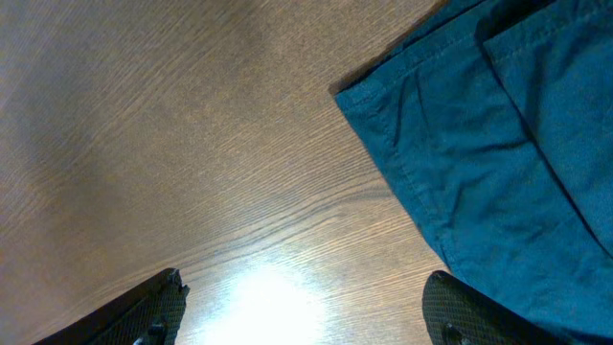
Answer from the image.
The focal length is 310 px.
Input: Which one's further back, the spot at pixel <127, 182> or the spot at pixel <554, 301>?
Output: spot at pixel <127, 182>
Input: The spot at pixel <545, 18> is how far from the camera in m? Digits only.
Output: 0.162
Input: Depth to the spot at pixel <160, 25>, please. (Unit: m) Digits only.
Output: 0.254
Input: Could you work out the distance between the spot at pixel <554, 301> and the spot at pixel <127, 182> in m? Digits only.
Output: 0.392
